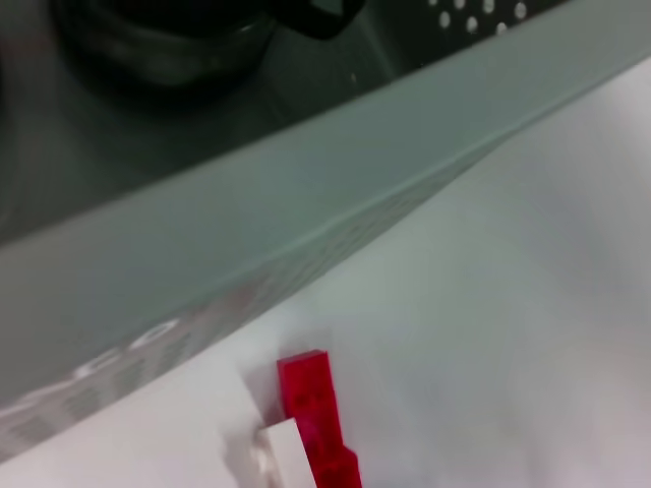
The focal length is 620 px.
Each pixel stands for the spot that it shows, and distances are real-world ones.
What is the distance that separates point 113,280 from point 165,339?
0.217 feet

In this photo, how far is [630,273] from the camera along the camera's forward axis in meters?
0.264

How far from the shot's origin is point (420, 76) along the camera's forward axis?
6.4cm

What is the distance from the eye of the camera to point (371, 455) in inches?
8.16

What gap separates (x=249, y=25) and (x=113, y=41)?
0.039m

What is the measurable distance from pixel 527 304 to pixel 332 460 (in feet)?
0.332

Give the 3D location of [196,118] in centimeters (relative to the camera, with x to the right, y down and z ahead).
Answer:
(-4.4, -4.7, 22.5)

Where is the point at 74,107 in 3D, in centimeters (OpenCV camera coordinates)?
(-8.3, -4.8, 21.3)

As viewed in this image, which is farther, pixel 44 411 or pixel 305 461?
pixel 305 461

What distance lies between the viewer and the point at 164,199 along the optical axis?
0.171 feet

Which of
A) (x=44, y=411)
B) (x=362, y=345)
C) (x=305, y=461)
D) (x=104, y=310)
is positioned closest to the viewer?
(x=104, y=310)

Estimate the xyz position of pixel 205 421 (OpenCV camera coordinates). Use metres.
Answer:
(-0.035, 0.054, 0.195)

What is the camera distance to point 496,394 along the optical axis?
0.747 ft

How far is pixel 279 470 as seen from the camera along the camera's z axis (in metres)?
0.186

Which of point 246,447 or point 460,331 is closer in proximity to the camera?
point 246,447

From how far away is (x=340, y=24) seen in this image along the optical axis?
0.170m

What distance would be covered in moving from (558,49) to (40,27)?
0.200 metres

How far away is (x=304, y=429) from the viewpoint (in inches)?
7.75

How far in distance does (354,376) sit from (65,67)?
14.6 centimetres

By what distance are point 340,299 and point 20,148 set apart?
0.117 metres

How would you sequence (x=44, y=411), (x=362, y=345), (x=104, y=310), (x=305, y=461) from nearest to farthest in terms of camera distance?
(x=104, y=310), (x=44, y=411), (x=305, y=461), (x=362, y=345)

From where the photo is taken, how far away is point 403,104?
62 millimetres

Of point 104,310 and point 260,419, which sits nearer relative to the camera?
point 104,310
